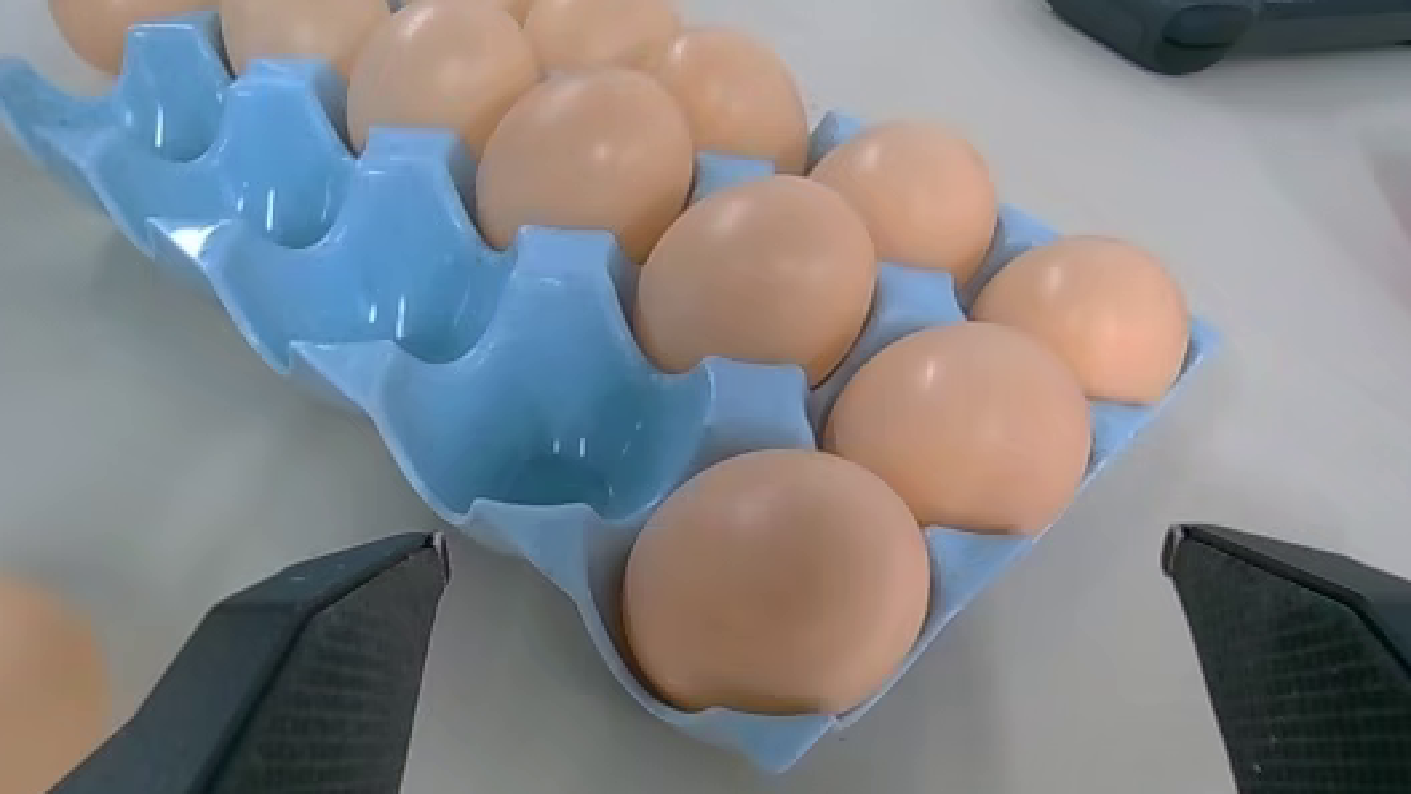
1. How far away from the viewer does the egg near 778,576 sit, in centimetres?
13.8 centimetres
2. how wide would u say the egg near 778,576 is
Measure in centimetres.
4.2 centimetres
